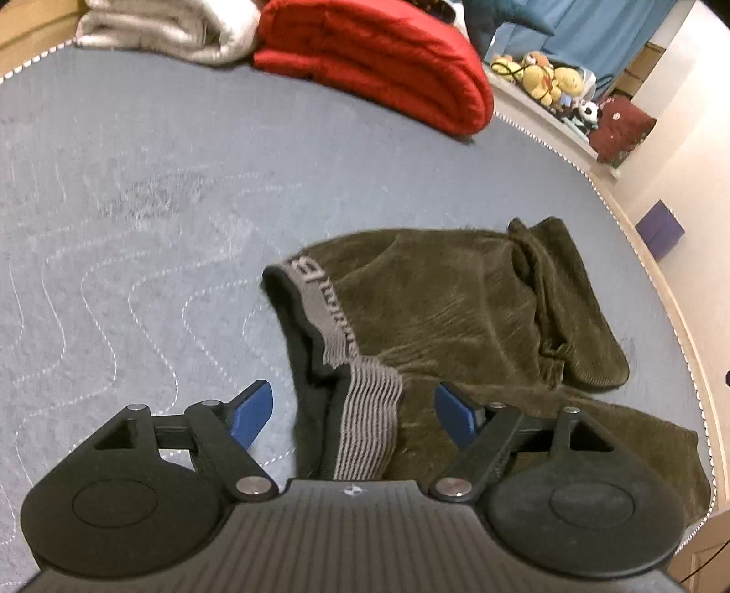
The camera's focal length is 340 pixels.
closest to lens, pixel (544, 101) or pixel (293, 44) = pixel (293, 44)
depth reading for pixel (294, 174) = 427 mm
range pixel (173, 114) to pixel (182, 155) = 129 mm
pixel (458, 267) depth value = 414 mm
